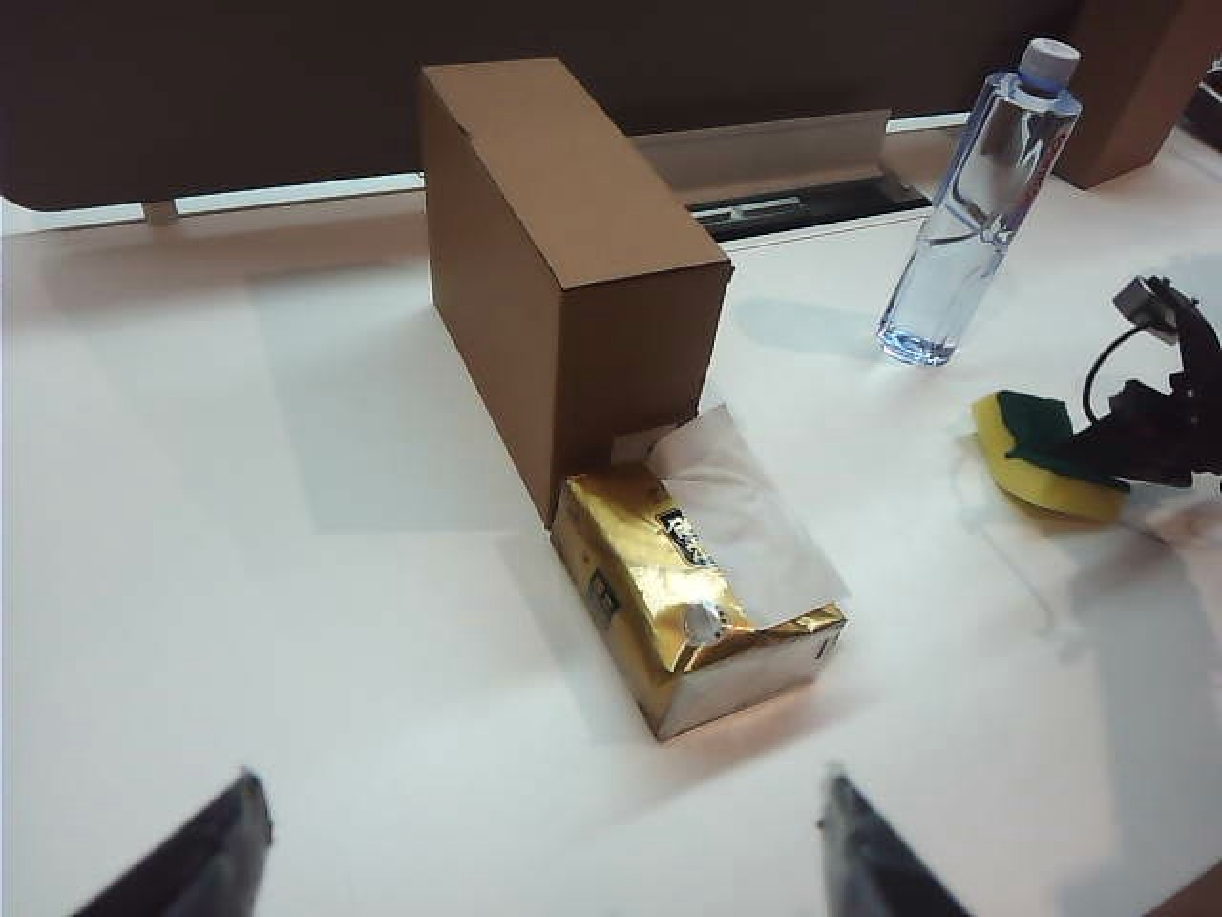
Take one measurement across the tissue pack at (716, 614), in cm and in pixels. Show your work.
Actual size ≈ 13.7 cm
Edge pixels: (637, 465), (761, 698)
Apparent size = √((761 - 637)² + (698 - 465)²) = 264 px
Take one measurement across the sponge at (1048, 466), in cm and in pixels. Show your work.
Actual size ≈ 10.2 cm
Edge pixels: (992, 394), (1088, 518)
Apparent size = √((1088 - 992)² + (518 - 394)²) = 157 px
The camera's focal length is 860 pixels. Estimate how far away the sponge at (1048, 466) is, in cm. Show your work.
Distance from the camera = focal length · actual size / apparent size = 860 · 10.2 / 157 = 55.9 cm
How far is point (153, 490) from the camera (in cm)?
49.3
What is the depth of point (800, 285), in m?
0.74
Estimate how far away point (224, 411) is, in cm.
54.3
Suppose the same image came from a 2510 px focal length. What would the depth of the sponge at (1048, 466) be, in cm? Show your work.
Distance from the camera = focal length · actual size / apparent size = 2510 · 10.2 / 157 = 163.1 cm
